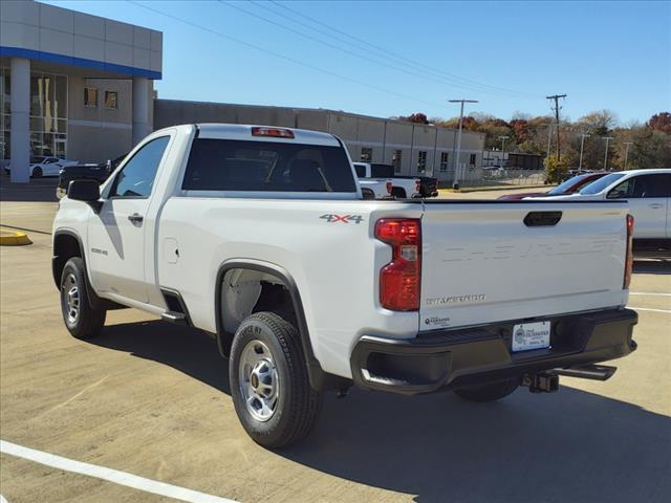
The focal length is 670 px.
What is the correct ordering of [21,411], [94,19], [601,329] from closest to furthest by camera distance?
[601,329] → [21,411] → [94,19]

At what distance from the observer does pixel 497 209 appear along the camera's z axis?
365 centimetres

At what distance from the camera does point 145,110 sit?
152ft

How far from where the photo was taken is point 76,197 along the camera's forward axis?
19.5 ft

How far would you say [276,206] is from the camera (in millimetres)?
4098

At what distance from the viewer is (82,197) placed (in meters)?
5.97

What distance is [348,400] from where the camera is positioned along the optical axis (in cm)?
525

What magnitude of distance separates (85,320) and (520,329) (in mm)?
4486

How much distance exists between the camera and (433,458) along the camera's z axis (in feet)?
13.8

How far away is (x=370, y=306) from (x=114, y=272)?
3226 mm

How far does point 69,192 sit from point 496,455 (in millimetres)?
4215

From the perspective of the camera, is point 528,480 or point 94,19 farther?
point 94,19

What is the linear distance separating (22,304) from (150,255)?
3907mm

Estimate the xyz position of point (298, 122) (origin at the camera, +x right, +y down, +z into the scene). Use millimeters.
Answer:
(-3127, -10879, 56406)

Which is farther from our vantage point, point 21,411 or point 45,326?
point 45,326

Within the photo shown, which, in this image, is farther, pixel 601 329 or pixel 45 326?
pixel 45 326

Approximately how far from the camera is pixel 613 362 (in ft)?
20.9

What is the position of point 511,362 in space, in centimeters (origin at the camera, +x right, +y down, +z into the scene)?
(97, 61, 369)

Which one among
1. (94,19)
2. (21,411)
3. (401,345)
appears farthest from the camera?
(94,19)

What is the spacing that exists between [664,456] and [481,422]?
118 cm

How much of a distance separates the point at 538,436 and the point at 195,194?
3.10 meters

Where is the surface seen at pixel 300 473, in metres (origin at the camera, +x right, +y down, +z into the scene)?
(-0.21, 1.31, 3.98)

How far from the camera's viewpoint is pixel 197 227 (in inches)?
187
